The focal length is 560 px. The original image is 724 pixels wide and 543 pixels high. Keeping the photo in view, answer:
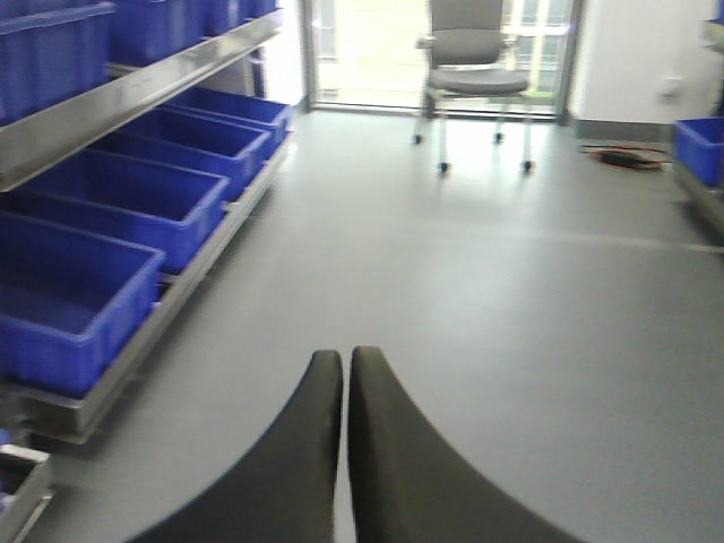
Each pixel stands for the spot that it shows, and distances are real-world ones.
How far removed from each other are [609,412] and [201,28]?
4.921 ft

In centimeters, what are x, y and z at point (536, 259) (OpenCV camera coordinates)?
(68.5, 5.3, 205.4)

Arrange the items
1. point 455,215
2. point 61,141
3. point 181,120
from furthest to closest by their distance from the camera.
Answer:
point 455,215 → point 181,120 → point 61,141

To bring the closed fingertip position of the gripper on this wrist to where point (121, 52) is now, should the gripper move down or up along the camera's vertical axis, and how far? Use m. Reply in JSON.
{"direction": "up", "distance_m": 0.469}

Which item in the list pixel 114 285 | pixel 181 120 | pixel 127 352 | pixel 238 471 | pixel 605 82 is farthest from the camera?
pixel 605 82

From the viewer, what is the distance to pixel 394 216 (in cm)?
238.4

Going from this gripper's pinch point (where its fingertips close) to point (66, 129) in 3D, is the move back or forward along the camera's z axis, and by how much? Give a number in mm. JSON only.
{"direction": "forward", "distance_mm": 871}

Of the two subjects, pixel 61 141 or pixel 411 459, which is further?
pixel 61 141

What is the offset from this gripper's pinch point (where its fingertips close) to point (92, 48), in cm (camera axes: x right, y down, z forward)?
(-47.3, -39.3, 91.9)

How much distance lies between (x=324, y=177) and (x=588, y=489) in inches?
75.79

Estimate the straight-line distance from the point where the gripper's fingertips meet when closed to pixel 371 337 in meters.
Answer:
1.56

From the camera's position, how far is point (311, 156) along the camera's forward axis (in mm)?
3064

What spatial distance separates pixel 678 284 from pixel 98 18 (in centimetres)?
185.5

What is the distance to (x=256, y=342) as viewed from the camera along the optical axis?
5.375ft

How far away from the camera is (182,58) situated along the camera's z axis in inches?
56.68

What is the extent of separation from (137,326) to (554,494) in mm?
975

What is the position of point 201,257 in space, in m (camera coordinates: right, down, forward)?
(-0.426, 0.035, 1.622)

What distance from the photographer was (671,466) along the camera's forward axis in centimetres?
124.4

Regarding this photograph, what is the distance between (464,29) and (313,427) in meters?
3.33

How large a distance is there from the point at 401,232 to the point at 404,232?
0.045ft

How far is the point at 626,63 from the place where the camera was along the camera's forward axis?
10.421 ft

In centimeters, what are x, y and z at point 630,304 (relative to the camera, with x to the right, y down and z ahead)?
(89.2, 19.0, 179.1)

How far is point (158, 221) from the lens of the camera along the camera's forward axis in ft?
4.83

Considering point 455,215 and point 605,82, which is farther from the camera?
point 605,82

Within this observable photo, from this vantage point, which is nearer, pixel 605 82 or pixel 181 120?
pixel 181 120

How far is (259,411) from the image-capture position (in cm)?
139.5

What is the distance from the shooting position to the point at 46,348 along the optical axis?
3.497 feet
